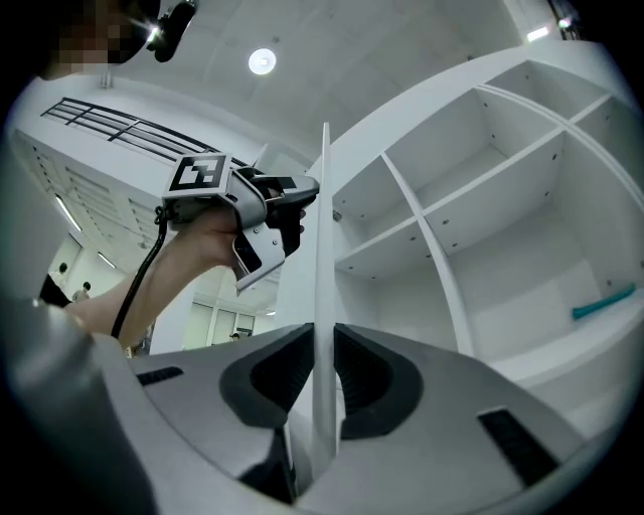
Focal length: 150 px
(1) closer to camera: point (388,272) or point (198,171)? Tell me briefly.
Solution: point (198,171)
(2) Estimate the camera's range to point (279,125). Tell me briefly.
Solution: 290.8 centimetres from the camera.
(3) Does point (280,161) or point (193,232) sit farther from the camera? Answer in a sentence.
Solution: Point (280,161) is more distant.
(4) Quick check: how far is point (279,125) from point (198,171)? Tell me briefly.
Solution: About 420.6 centimetres, straight-line.
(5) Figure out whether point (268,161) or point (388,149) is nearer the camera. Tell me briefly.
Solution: Point (388,149), I think.
